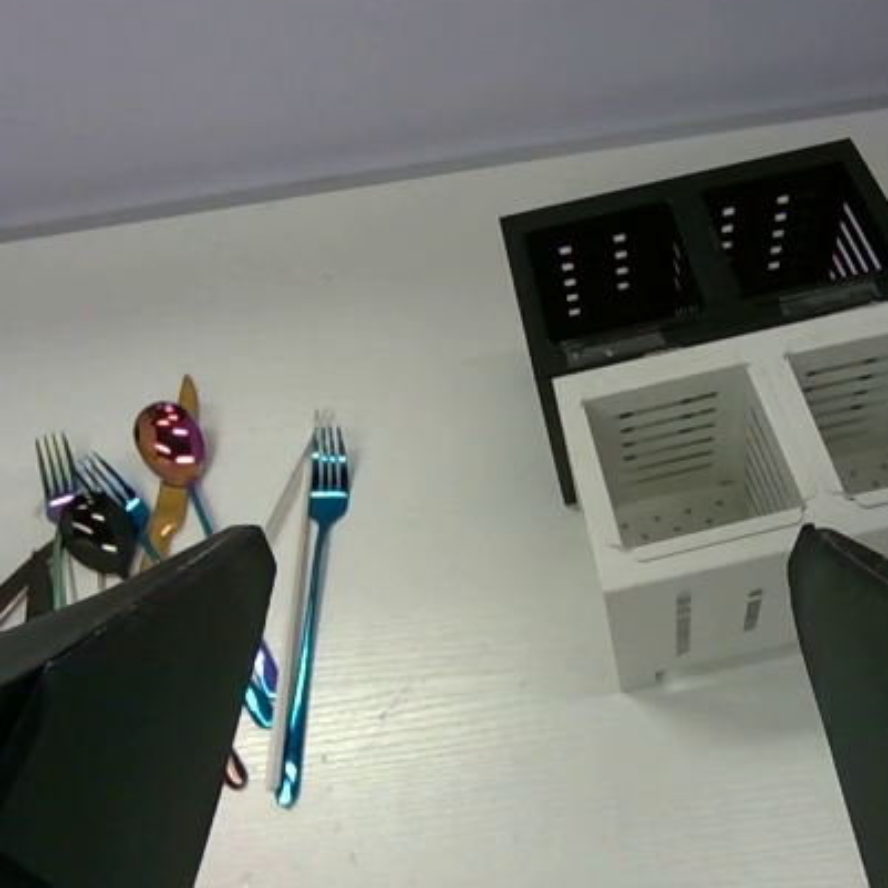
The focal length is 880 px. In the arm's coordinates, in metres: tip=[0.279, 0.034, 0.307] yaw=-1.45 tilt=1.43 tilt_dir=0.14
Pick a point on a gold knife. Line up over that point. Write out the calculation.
Gold knife: pixel (169, 510)
Going straight down, the gripper lands at: (620, 824)
Offset right in the picture ~ -0.267 m
Offset up in the picture ~ 0.181 m
Picture right, in the arm's axes = (cos(yaw), sin(yaw)) = (cos(-1.45), sin(-1.45)) = (0.121, -0.993)
Picture up, in the arm's axes = (-sin(yaw), cos(yaw)) = (0.993, 0.121)
Move = offset right * picture right + offset up * picture up = -0.267 * (0.121, -0.993) + 0.181 * (0.993, 0.121) = (0.147, 0.287) m
New position = tip + move = (0.279, 0.034) + (0.147, 0.287) = (0.426, 0.321) m
Distance to move = sqrt(0.147**2 + 0.287**2) = 0.322 m
Lined up before moving (within 0.02 m)? 0.322 >= 0.02, so no
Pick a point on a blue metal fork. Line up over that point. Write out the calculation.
Blue metal fork: pixel (326, 461)
Going straight down, the gripper lands at: (620, 824)
Offset right in the picture ~ -0.168 m
Offset up in the picture ~ 0.207 m
Picture right, in the arm's axes = (cos(yaw), sin(yaw)) = (cos(-1.45), sin(-1.45)) = (0.121, -0.993)
Picture up, in the arm's axes = (-sin(yaw), cos(yaw)) = (0.993, 0.121)
Move = offset right * picture right + offset up * picture up = -0.168 * (0.121, -0.993) + 0.207 * (0.993, 0.121) = (0.185, 0.192) m
New position = tip + move = (0.279, 0.034) + (0.185, 0.192) = (0.464, 0.226) m
Distance to move = sqrt(0.185**2 + 0.192**2) = 0.267 m
Lined up before moving (within 0.02 m)? 0.267 >= 0.02, so no
